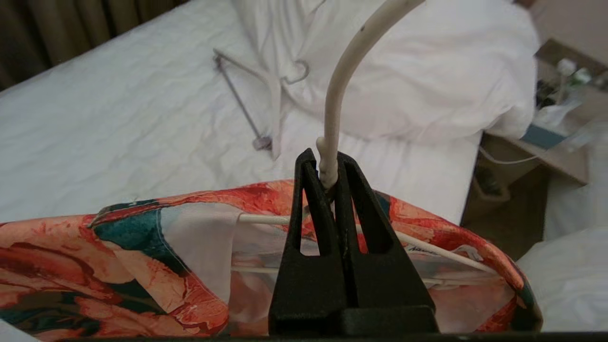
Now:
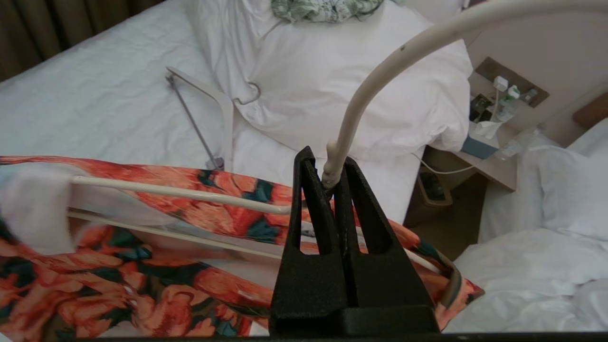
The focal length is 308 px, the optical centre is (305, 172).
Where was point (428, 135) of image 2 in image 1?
[491, 114]
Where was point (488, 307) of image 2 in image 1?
[568, 311]
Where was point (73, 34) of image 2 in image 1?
[124, 30]
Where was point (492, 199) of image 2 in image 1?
[558, 194]
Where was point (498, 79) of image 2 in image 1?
[563, 62]
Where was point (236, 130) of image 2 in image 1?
[283, 111]
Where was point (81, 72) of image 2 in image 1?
[133, 53]
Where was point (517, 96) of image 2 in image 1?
[586, 79]
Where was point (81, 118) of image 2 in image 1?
[133, 96]
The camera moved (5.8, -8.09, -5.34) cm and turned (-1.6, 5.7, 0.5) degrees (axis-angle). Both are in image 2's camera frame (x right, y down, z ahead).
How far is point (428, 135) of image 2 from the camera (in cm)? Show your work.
In image 1: (491, 114)
Lens distortion: small
Corrected for the turn = (491, 114) rotated by (1.6, -5.7, -0.5) degrees = (452, 107)
Parallax in y = 107 − 135 = -28 px
Pixels from centre = 107 − 172 = -65 px
Depth = (focal length × move down − pixels from centre × move ahead) ÷ parallax = (308 × (-8.09) − (-65) × (-5.34)) ÷ (-28) = (-2491.72 − 347.1) ÷ (-28) = -2838.82 ÷ (-28) = 101.4 cm
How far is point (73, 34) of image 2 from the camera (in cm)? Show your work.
In image 1: (124, 30)
Lens distortion: small
Corrected for the turn = (124, 30) rotated by (1.6, -5.7, -0.5) degrees = (76, 11)
Parallax in y = 11 − 34 = -23 px
Pixels from centre = 11 − 172 = -161 px
Depth = (focal length × move down − pixels from centre × move ahead) ÷ parallax = (308 × (-8.09) − (-161) × (-5.34)) ÷ (-23) = (-2491.72 − 859.74) ÷ (-23) = -3351.46 ÷ (-23) = 145.7 cm
